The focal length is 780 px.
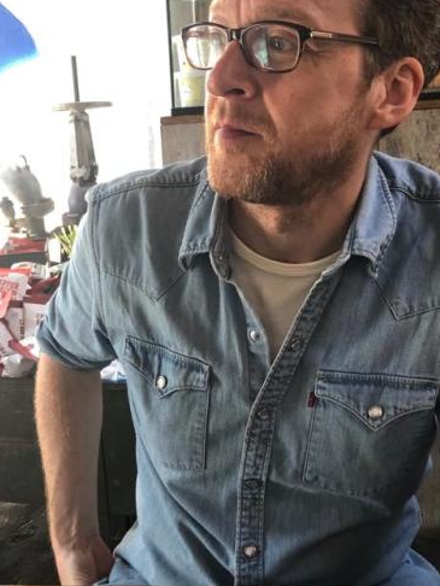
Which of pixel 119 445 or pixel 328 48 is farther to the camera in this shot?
pixel 119 445

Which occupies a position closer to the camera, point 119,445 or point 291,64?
point 291,64

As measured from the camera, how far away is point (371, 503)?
3.79 feet

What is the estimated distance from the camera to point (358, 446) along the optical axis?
3.72 feet

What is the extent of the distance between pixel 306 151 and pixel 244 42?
0.18 m

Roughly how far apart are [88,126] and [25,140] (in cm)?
141

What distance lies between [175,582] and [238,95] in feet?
2.50

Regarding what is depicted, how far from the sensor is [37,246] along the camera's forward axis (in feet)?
14.5

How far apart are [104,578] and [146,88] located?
4785 millimetres

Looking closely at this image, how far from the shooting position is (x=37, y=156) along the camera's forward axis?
571 cm

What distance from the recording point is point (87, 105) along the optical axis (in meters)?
4.47

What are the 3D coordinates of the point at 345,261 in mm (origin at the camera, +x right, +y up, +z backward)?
(181, 45, -1145)

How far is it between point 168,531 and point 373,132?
0.73m

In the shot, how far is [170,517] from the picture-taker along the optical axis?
122 cm

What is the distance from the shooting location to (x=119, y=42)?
5.61m

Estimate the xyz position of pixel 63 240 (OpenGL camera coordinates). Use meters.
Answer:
(-0.68, 0.23, -3.37)

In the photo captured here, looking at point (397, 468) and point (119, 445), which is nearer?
point (397, 468)

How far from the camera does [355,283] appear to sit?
116 cm

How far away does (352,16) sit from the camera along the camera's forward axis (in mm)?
1216

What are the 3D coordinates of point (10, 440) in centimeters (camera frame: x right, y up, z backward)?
(-62, -44, -227)

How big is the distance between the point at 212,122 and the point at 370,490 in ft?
1.96
